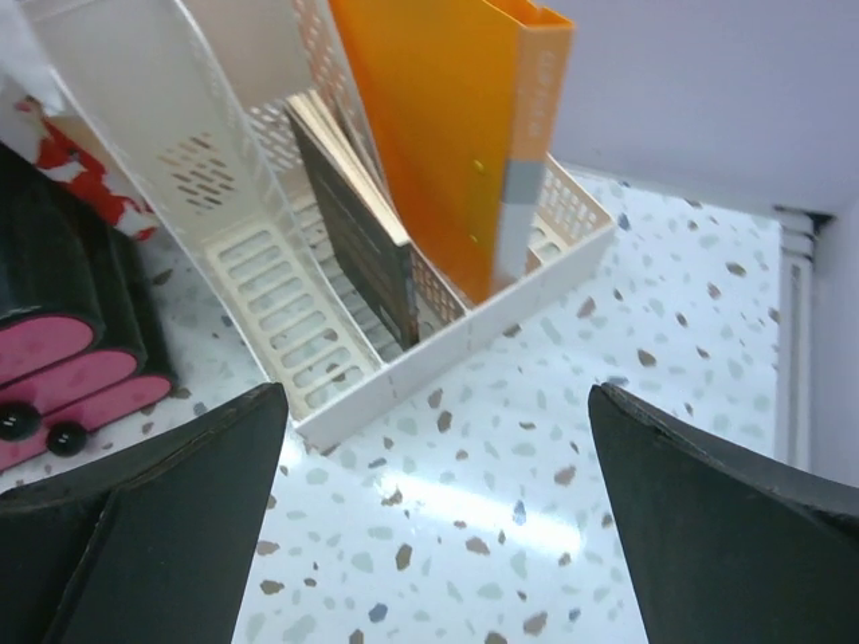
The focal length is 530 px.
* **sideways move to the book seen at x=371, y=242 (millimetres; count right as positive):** -46
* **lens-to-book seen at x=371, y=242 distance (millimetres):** 358
